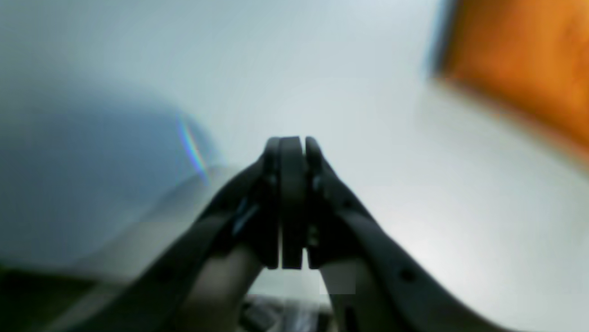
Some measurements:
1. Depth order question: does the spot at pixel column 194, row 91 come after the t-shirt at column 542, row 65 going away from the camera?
No.
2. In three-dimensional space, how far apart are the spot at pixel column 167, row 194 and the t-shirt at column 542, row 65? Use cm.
25.4 cm.
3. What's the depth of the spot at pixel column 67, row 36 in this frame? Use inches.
5.1 in.
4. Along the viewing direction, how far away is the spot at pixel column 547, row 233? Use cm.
21.6 cm.
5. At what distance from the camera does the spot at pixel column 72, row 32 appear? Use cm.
13.0 cm.
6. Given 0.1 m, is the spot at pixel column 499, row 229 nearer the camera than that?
No.
